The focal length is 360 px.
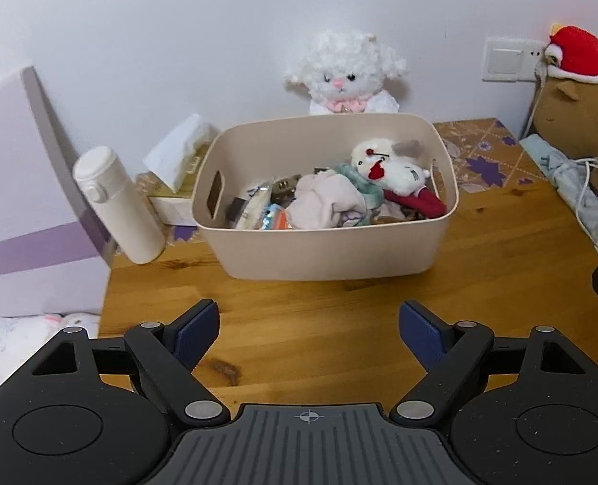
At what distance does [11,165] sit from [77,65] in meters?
0.218

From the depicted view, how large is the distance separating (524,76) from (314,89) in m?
0.431

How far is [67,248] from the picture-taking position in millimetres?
636

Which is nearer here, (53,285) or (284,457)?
(284,457)

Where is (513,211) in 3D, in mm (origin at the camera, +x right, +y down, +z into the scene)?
(315, -45, 476)

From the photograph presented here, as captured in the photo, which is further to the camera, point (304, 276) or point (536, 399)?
point (304, 276)

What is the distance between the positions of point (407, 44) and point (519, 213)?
1.060 ft

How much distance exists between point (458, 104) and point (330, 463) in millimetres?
689

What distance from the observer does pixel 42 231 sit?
1.968 feet

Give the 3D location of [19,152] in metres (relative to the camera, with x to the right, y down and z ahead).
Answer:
(-0.482, -0.154, 0.488)

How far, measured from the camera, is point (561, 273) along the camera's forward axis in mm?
399

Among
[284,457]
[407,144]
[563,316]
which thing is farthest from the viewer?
[407,144]

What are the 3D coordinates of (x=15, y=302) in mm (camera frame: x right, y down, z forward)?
(-732, 155, 735)

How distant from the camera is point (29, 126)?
0.465 metres

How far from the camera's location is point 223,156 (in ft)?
1.645

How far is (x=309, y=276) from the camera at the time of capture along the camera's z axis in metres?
0.446

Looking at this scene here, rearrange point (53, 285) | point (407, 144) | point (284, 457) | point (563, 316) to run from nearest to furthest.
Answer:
point (284, 457), point (563, 316), point (407, 144), point (53, 285)

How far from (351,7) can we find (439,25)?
147mm

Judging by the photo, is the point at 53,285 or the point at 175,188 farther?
the point at 53,285

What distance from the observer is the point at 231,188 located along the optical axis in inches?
20.56

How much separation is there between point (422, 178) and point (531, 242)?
0.193 meters

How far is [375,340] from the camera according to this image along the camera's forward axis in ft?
1.315

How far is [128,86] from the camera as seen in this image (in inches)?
20.32
